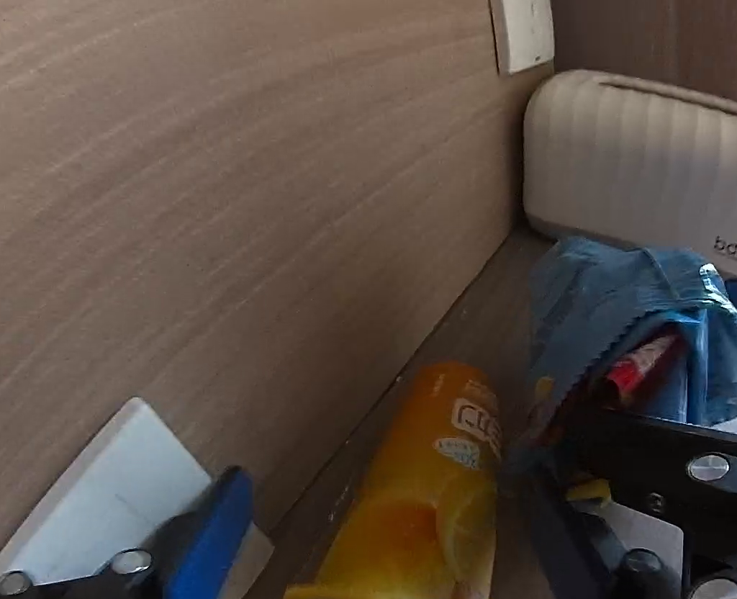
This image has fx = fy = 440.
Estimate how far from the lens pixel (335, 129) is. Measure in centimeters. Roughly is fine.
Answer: 12 cm.
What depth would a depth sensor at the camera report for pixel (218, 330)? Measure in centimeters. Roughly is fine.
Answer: 10 cm.
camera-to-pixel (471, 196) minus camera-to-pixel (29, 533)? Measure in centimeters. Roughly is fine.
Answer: 14 cm.
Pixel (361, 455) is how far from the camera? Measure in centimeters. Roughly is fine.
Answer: 16 cm.
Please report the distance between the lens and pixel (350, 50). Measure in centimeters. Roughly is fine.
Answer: 12 cm.
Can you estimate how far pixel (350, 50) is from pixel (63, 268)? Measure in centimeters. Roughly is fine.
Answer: 10 cm.
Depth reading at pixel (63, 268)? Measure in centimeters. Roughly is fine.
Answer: 7 cm.
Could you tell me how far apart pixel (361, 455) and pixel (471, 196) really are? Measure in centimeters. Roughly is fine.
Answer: 13 cm.
